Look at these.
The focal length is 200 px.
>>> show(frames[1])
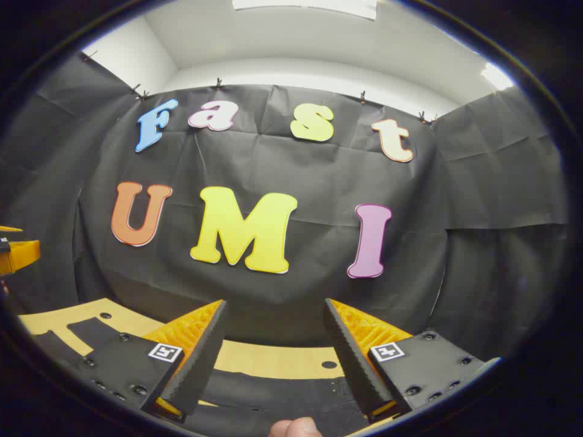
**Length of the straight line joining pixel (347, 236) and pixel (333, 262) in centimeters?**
9.0

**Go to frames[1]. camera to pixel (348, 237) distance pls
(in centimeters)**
52.6

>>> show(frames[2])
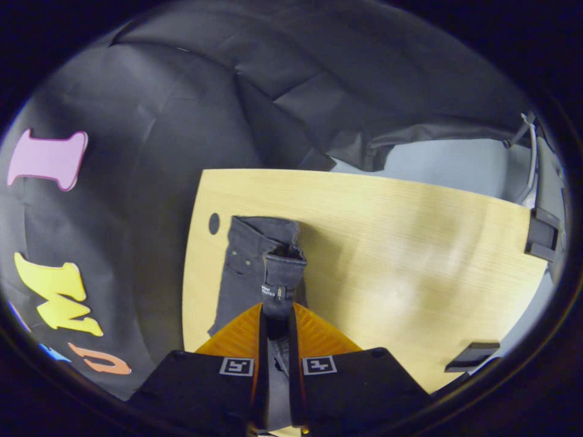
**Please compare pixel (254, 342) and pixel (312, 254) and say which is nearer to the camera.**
pixel (254, 342)

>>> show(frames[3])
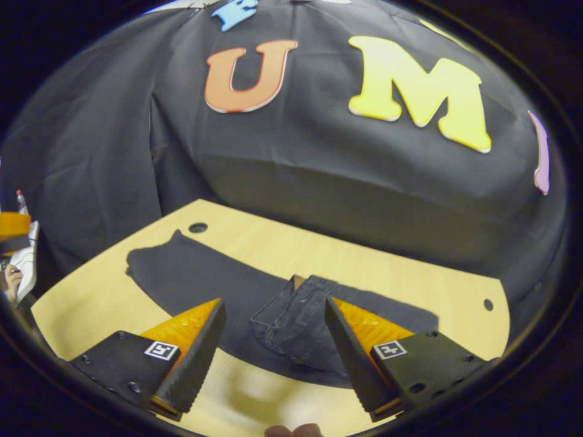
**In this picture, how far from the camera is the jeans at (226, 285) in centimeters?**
31.6

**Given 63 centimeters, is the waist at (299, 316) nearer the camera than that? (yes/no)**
Yes

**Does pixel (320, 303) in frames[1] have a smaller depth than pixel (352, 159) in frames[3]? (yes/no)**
No

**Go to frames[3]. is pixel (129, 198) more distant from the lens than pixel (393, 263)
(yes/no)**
Yes

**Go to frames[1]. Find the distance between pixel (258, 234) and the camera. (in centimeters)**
49.9

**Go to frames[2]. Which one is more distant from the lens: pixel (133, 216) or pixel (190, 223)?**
pixel (190, 223)

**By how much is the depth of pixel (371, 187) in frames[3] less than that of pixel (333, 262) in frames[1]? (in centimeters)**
8.7

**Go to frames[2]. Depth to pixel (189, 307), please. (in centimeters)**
52.8

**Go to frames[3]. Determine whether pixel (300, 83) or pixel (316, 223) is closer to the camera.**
pixel (300, 83)

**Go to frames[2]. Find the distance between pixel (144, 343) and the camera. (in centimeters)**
41.8

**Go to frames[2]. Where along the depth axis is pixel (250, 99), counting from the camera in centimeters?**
55.0

